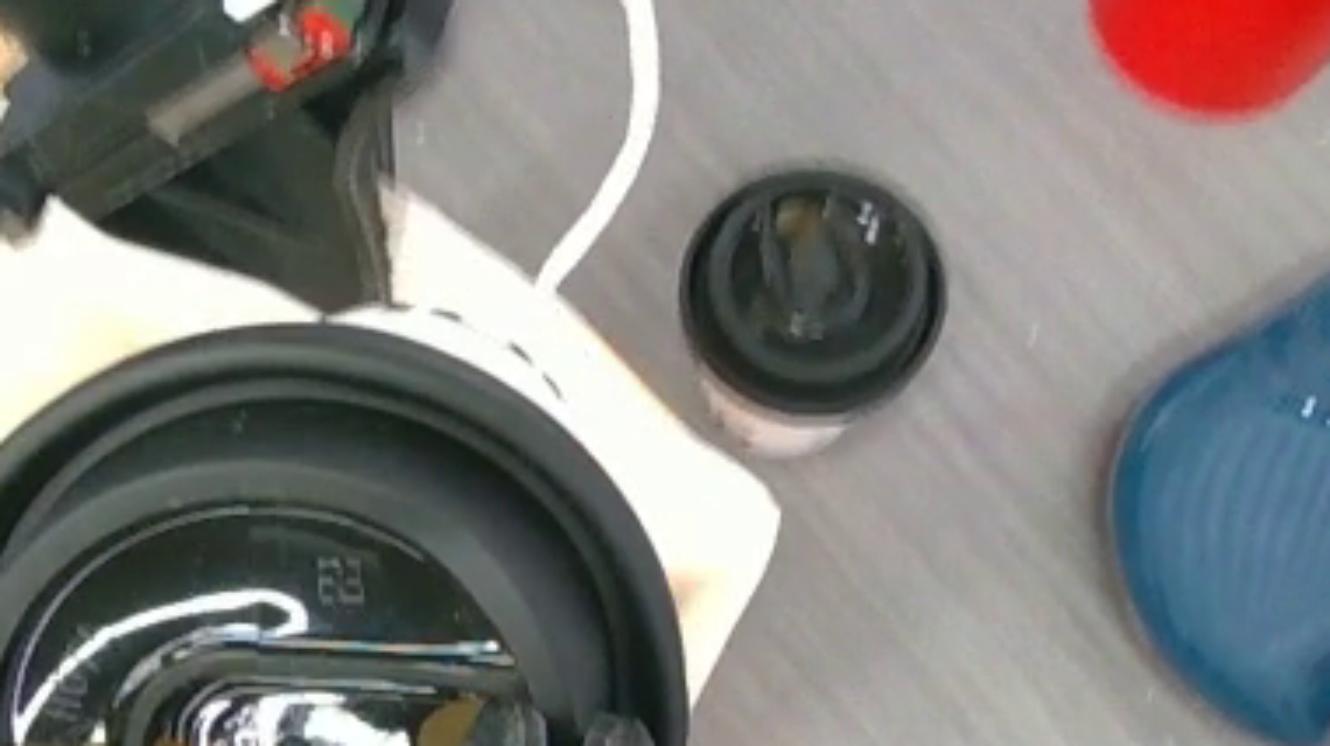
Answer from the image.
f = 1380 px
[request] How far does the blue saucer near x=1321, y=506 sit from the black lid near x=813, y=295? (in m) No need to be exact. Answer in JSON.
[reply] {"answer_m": 0.24}
